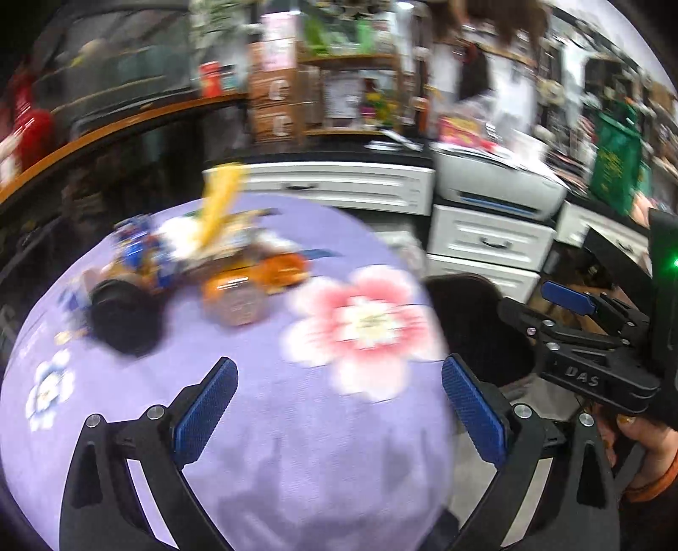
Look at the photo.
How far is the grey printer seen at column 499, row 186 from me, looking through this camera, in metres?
Maybe 0.571 m.
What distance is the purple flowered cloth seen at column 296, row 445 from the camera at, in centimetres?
Close to 15.5 cm.
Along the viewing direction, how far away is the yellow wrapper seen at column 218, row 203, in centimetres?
It's about 22.5 cm away.
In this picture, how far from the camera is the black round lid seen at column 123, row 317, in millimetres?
Estimated at 178 mm.
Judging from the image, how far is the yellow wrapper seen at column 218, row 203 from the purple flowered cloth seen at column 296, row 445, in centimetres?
I get 22.2 cm.
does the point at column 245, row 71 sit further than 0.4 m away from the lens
yep
